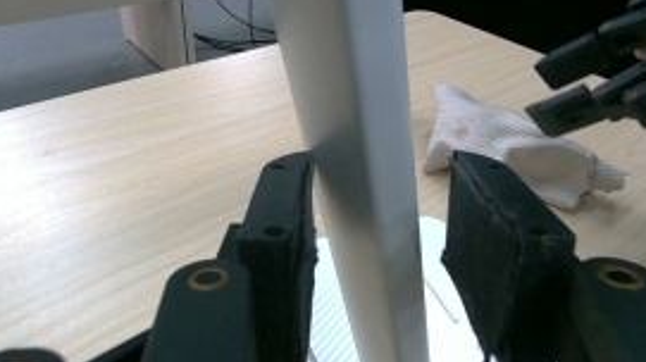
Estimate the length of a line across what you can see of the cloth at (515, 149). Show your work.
Actual span: about 13.2 cm
Edge pixels: (433, 127), (622, 178)
Apparent span = sqrt((622 - 433)^2 + (178 - 127)^2) = 196 px
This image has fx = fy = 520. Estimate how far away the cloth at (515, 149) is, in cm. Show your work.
Distance from the camera = focal length * actual span / apparent span = 520 * 13.2 / 196 = 35.0 cm
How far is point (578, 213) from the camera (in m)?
0.361
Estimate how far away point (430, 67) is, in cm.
54.8
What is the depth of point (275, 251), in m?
0.074
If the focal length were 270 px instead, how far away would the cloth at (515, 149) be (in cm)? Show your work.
Distance from the camera = focal length * actual span / apparent span = 270 * 13.2 / 196 = 18.2 cm
